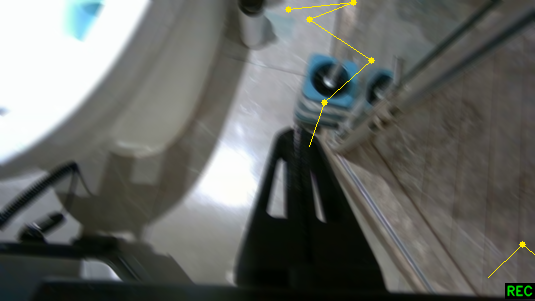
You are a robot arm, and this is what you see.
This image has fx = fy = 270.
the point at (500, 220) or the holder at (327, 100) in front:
the holder at (327, 100)
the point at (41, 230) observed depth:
47 centimetres
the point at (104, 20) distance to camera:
28 centimetres
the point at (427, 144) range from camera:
68 centimetres
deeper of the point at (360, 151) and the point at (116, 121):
the point at (360, 151)
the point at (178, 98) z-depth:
59 centimetres
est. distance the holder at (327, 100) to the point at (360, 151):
18 centimetres
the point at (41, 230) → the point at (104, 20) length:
40 centimetres
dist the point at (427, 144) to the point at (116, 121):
69 centimetres
